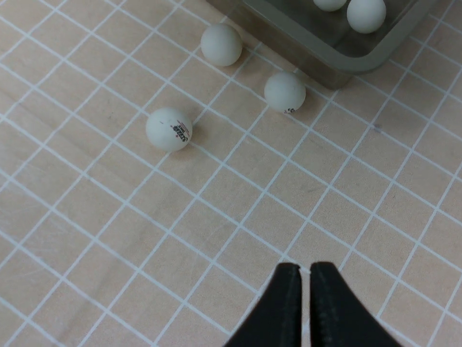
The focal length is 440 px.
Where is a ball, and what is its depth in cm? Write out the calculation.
Position in the image: (168, 123)
Edges: (148, 119), (189, 140)
Span in pixels = √((189 − 148)² + (140 − 119)²) = 46 px
Real span ≈ 3.9 cm
Depth = focal length × real span ÷ span in pixels = 440 × 3.9 ÷ 46 = 37.3 cm
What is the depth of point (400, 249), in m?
0.398
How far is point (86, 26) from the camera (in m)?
0.446
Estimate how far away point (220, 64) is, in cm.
42.8
